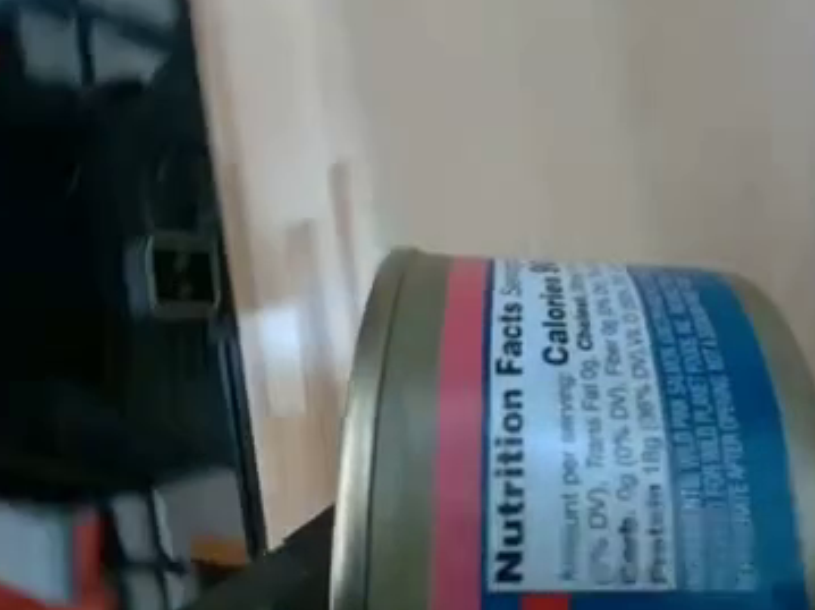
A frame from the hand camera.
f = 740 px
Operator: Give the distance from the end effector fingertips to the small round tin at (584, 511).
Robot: It measures 4.5 centimeters.
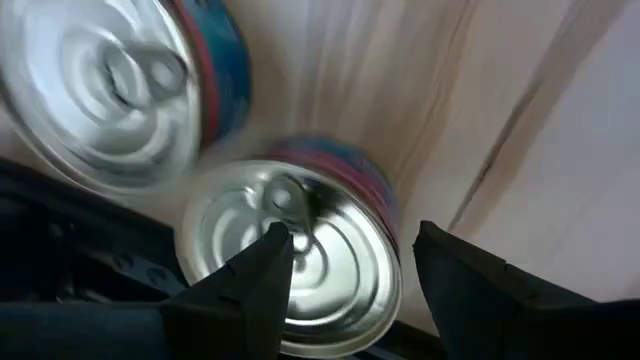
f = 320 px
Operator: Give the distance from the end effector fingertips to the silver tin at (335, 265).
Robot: It measures 1.6 centimeters.
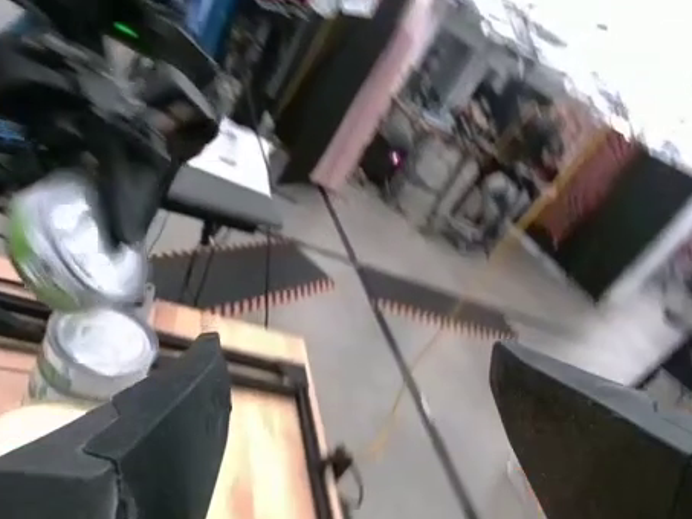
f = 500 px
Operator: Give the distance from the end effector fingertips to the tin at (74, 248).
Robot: It measures 25.3 centimeters.
